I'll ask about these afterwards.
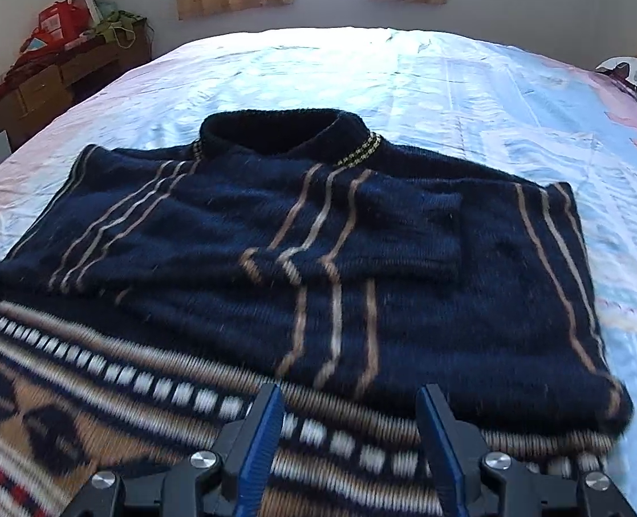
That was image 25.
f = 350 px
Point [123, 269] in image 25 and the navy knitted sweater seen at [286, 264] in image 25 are 10.4 cm apart.
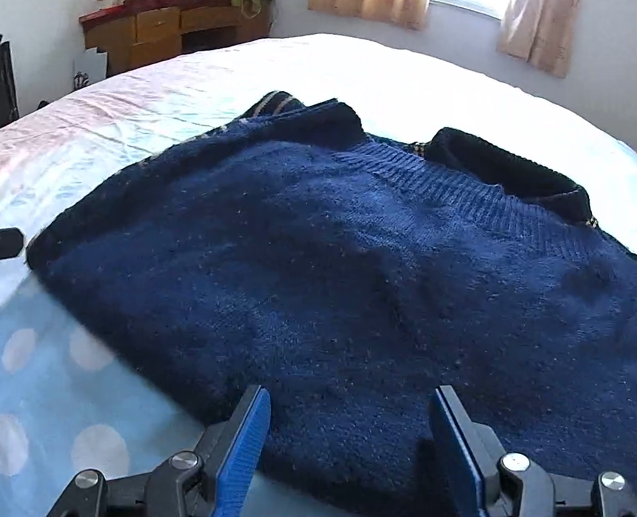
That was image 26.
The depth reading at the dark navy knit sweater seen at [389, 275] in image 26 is 16.3 cm.
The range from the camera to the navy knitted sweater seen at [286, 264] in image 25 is 18.9 cm.
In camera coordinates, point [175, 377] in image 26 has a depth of 12.5 cm.
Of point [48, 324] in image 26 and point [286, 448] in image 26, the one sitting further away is point [48, 324] in image 26.
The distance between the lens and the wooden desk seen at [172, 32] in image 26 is 146.9 cm.
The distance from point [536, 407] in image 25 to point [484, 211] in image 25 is 13.3 cm.
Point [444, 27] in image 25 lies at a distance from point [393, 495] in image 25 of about 208.4 cm.
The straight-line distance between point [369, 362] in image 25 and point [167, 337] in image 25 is 10.5 cm.
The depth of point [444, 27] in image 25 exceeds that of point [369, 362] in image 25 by 139.1 cm.
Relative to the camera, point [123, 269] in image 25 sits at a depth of 19.5 cm.
